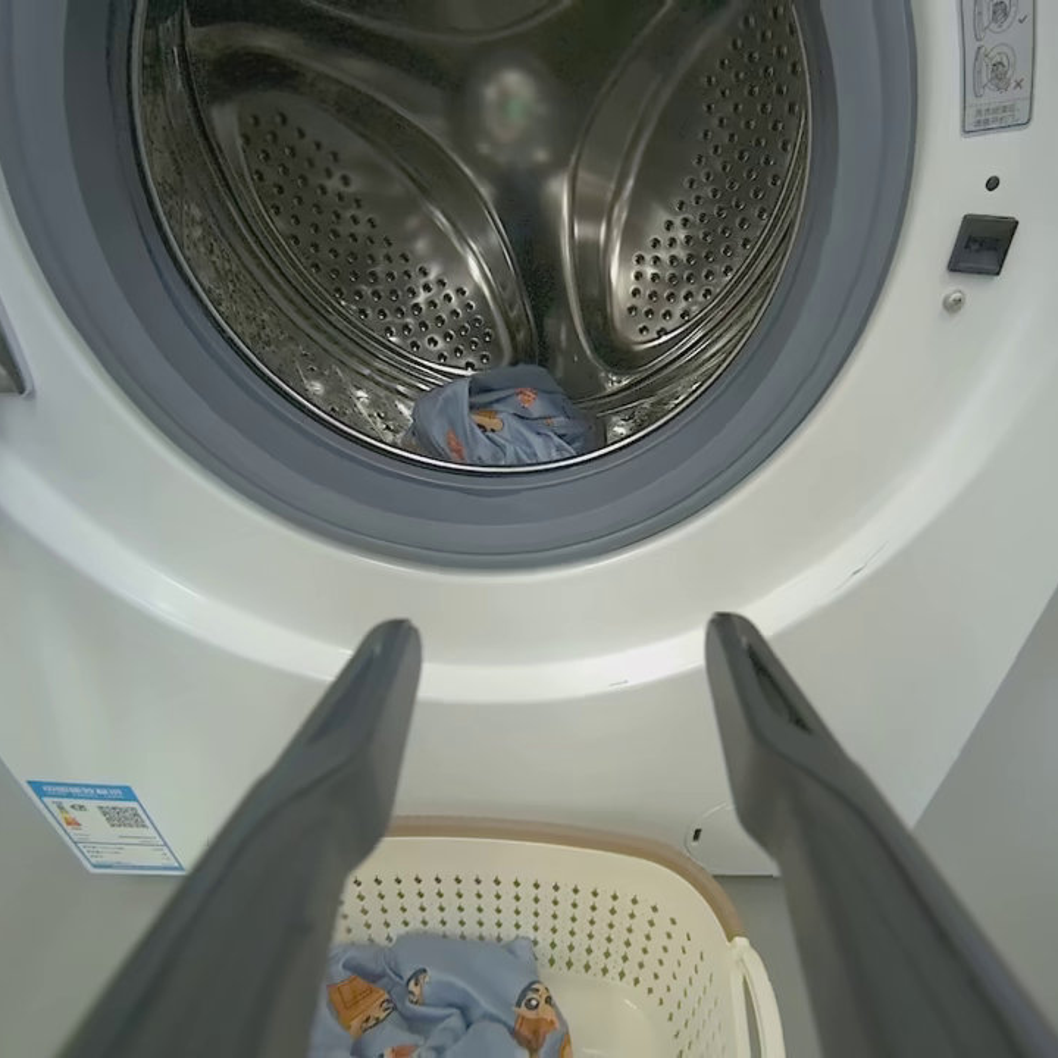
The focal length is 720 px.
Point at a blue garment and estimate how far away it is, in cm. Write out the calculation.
Position in the image: (497, 420)
Endpoints: (413, 415), (585, 415)
Size in pixels = 585 - 413 = 172 px
Actual size ≈ 11.4 cm
Distance = focal length · actual size / size in pixels = 720 · 11.4 / 172 = 47.7 cm
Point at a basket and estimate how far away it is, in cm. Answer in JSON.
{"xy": [653, 972], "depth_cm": 43.6}
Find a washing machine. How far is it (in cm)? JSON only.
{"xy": [91, 247], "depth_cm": 25.0}
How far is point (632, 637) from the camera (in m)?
0.370
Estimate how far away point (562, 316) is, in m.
0.615
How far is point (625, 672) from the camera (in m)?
0.372
